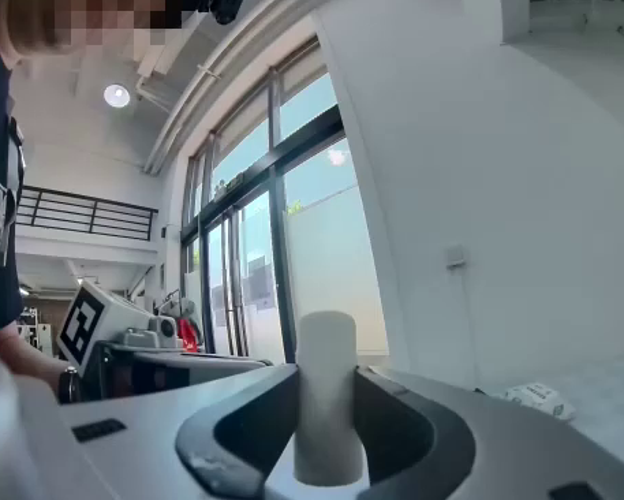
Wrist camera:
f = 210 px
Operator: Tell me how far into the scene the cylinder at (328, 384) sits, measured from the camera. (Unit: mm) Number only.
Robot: 93
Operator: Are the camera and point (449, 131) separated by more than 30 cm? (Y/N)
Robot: Y.
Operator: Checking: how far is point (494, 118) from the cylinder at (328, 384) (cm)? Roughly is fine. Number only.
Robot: 127
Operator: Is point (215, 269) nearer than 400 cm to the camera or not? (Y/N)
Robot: Y.
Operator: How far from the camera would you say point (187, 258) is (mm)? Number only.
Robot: 3329
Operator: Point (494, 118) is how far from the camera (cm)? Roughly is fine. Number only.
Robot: 69
